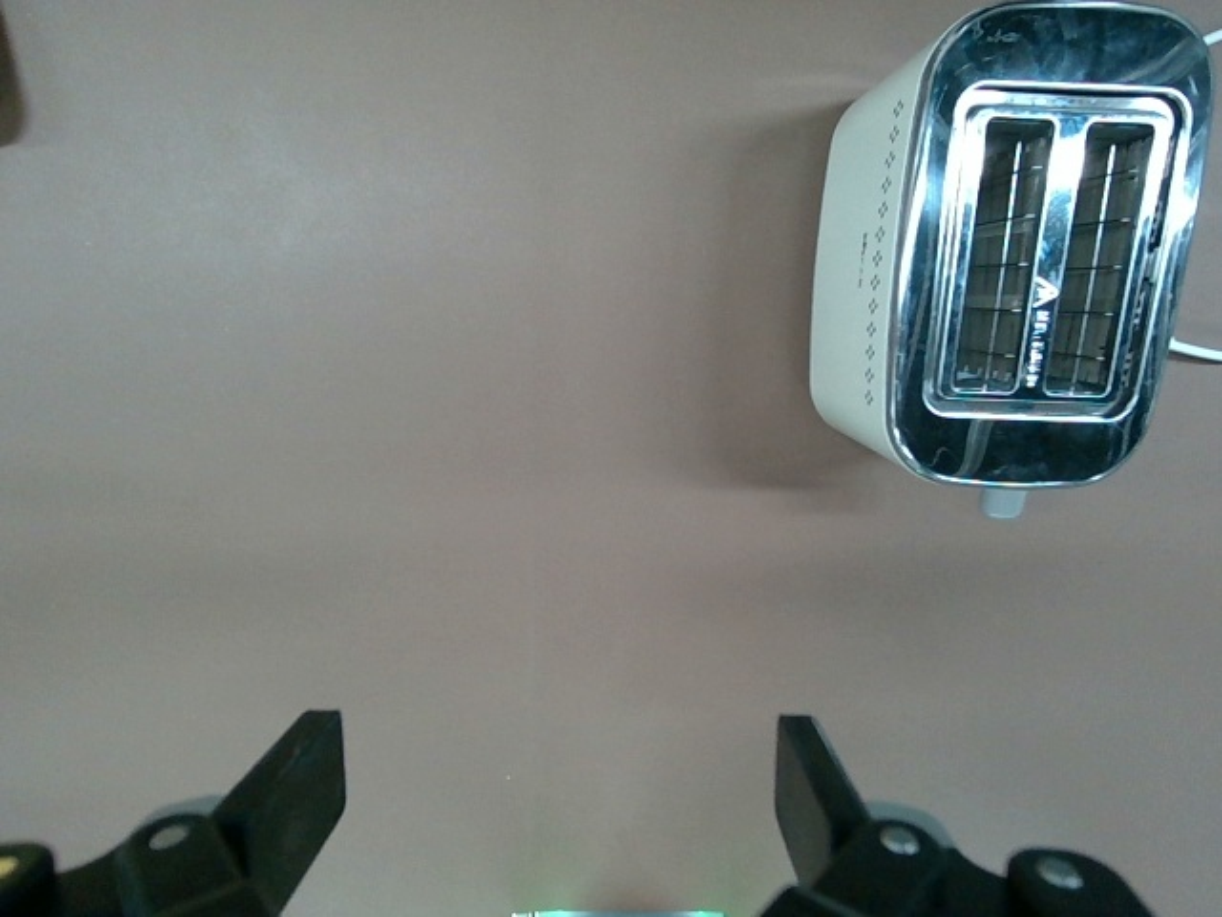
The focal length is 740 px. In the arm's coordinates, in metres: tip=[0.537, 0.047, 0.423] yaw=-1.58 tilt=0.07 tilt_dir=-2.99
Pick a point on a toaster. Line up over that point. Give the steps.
Toaster: at (1012, 190)
Where the gripper would land: (590, 436)
Gap right in the image ≈ 0.231 m
Gap up in the image ≈ 0.157 m
Image right, in the arm's axes = (cos(yaw), sin(yaw)) = (cos(-1.58), sin(-1.58)) = (-0.009, -1.000)
Image up, in the arm's axes = (-sin(yaw), cos(yaw)) = (1.000, -0.009)
Move = gap right × image right + gap up × image up = 0.231 × (-0.009, -1.000) + 0.157 × (1.000, -0.009) = (0.155, -0.232) m
Target = tip + move = (0.537, 0.047) + (0.155, -0.232) = (0.692, -0.185) m
Distance to move = √(0.155² + (-0.232)²) = 0.279 m
Already lined up (within 0.02 m)? 0.279 ≥ 0.02, so no
